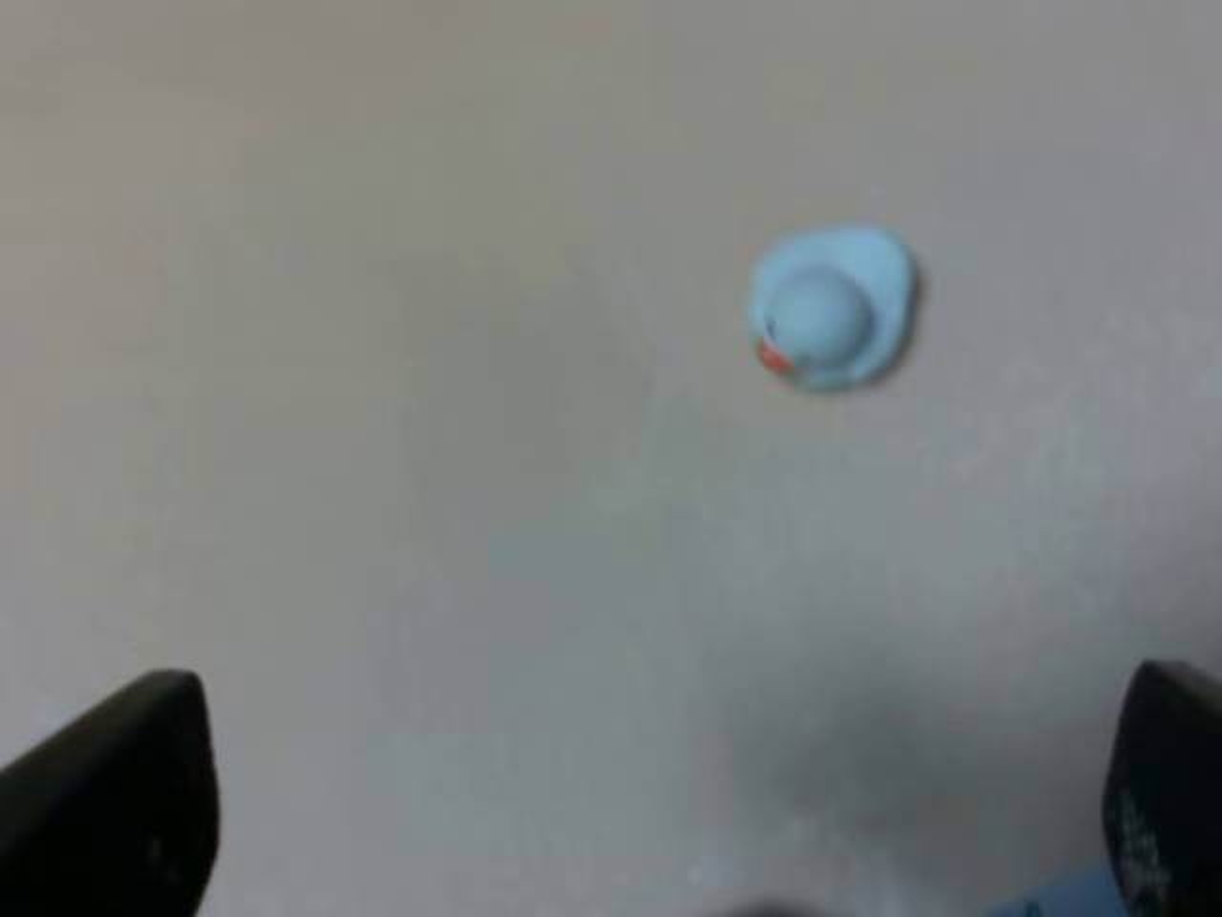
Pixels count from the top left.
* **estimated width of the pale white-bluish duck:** 44 mm.
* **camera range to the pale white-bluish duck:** 304 mm.
